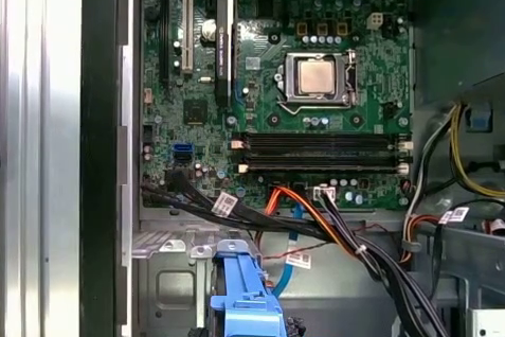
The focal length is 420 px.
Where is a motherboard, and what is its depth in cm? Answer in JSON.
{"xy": [277, 68], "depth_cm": 37.8}
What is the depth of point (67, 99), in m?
0.394
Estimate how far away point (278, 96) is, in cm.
37.8
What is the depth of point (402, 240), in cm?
36.4
